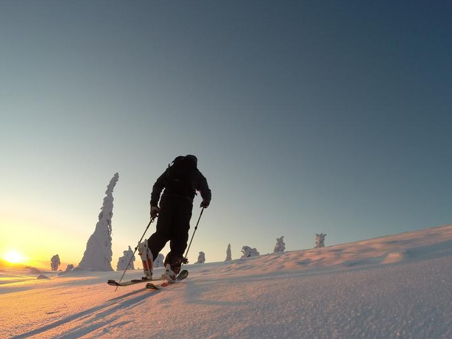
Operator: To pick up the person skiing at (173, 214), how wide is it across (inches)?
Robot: 22.3 in
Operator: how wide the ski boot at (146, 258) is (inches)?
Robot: 5.6 in
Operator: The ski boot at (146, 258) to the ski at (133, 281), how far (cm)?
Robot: 32.7 cm
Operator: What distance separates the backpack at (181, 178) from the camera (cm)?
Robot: 496.7 cm
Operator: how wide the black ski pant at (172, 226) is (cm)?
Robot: 44.4 cm
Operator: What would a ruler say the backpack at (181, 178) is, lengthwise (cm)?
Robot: 57.6 cm
